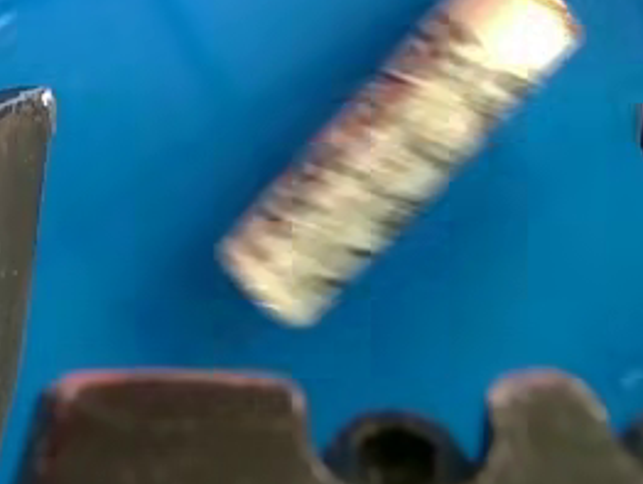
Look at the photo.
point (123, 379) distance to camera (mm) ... 56
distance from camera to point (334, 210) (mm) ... 112
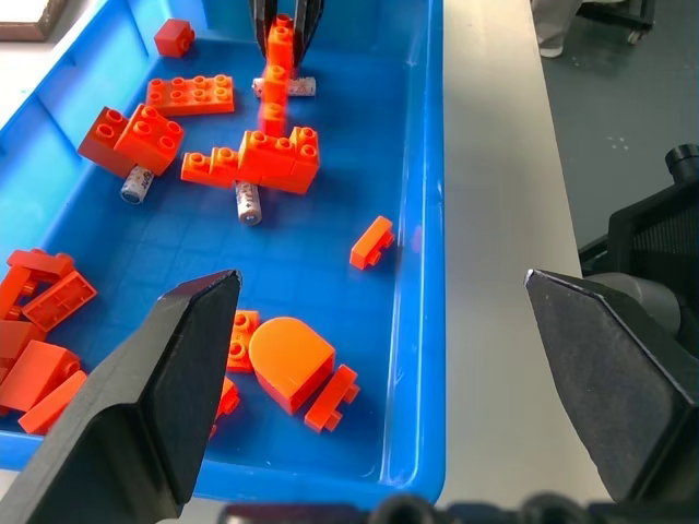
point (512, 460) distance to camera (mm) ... 195
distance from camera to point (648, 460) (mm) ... 62
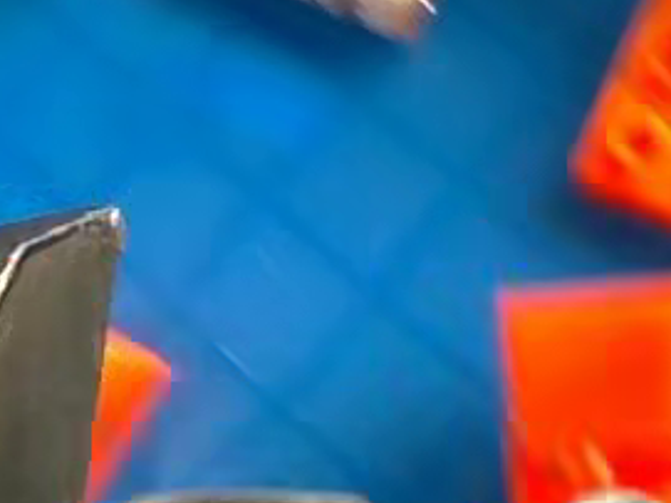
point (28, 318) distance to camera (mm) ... 77
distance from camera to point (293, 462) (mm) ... 159
